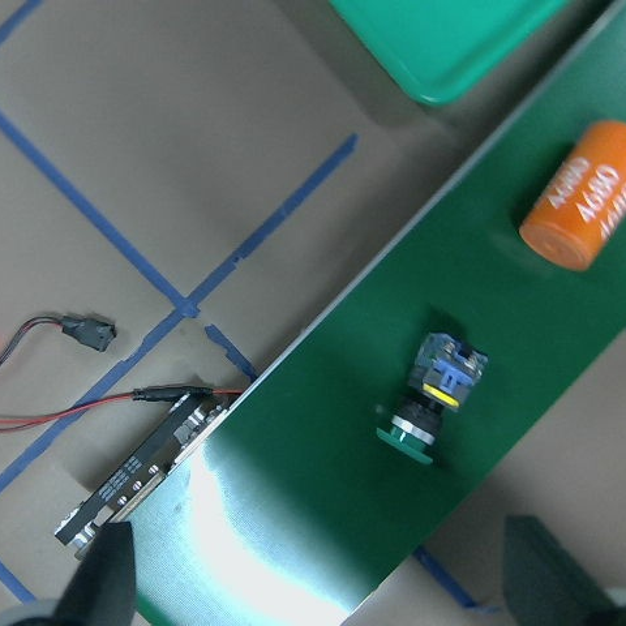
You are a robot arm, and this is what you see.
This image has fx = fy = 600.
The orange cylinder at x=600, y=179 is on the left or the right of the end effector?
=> Right.
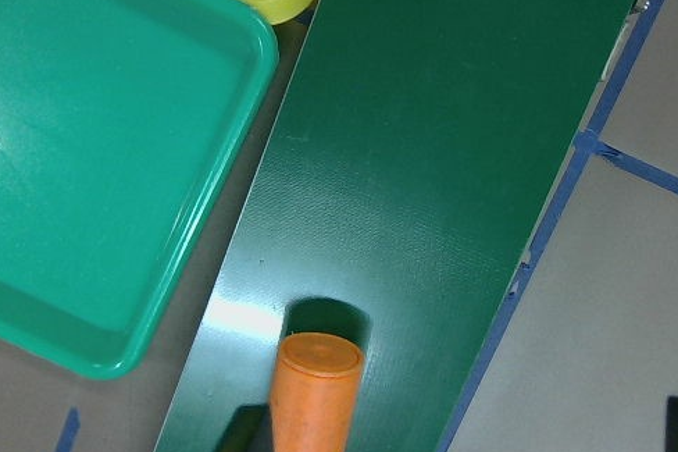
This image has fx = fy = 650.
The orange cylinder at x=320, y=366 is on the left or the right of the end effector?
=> Left.
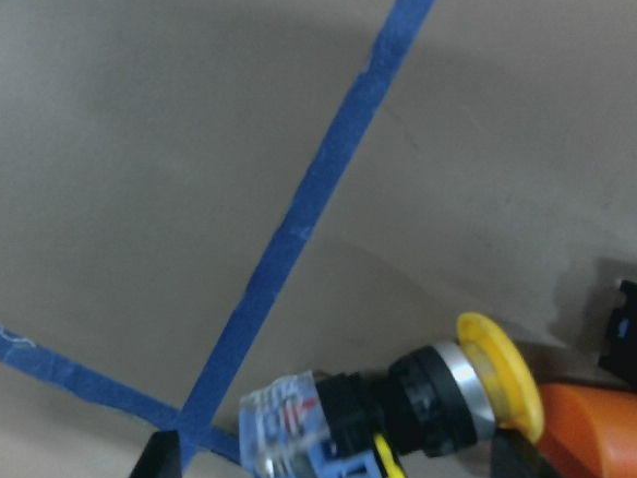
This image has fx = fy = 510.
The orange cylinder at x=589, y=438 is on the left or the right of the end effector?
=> Right.
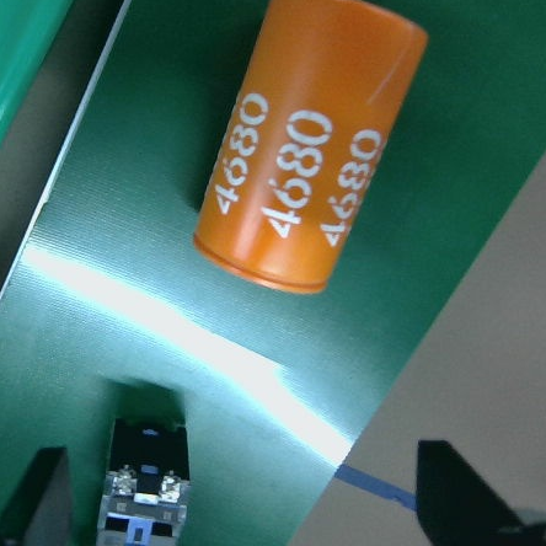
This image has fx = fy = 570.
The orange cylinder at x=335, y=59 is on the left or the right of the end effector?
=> Right.
